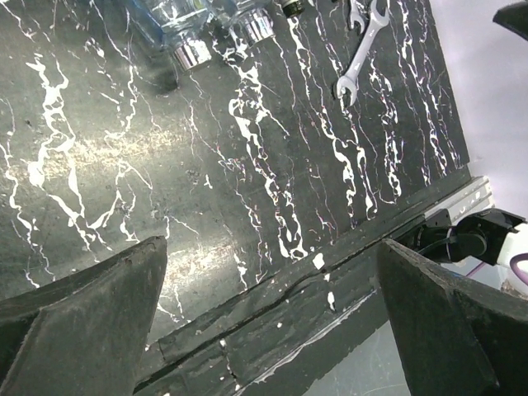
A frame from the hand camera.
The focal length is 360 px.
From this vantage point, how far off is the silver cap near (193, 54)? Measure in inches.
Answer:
Approx. 13.1 in.
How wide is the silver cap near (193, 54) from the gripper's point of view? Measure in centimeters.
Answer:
Approx. 3.1 cm.
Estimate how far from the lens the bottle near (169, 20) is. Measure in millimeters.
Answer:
Approx. 311 mm.
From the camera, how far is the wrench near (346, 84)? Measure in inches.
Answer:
Approx. 21.1 in.
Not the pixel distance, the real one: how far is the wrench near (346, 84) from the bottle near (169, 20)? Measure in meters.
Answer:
Approx. 0.303 m.
